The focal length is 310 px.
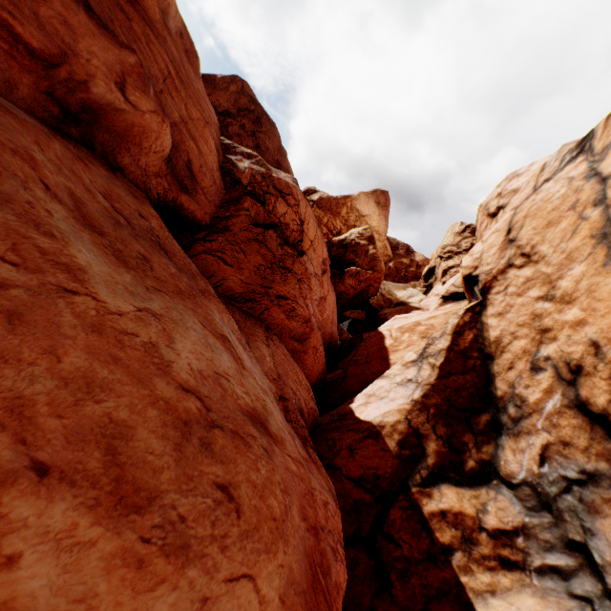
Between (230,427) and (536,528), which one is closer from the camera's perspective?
(230,427)

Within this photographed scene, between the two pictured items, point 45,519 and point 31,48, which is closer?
point 45,519

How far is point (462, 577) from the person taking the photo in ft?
28.8

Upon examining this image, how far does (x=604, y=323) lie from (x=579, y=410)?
102 inches

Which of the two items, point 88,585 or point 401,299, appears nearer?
point 88,585

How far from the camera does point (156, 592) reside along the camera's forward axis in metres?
3.66

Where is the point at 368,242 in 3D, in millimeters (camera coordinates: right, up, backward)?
(8699, 8832, -42500)

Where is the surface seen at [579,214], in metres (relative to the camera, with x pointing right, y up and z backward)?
(9.11, 3.03, -10.14)

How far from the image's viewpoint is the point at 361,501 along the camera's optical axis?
9.89 metres

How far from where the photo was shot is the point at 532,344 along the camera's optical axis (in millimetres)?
10781

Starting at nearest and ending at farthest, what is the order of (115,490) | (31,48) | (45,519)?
(45,519) < (115,490) < (31,48)

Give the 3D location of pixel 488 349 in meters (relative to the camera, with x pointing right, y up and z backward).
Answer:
(7.45, -1.81, -12.45)

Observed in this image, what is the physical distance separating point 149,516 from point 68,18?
14.7 meters

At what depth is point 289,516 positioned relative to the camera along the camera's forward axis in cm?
547

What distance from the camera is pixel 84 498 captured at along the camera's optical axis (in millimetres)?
3623

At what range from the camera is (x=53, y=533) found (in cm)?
335

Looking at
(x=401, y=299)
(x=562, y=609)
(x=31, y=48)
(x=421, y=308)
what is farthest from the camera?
(x=401, y=299)

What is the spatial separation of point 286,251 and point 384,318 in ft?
78.6

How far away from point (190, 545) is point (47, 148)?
29.2ft

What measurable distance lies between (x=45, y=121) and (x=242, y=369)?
10.0 m

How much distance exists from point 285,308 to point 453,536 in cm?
1076

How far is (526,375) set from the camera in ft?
35.2

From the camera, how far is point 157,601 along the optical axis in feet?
12.0
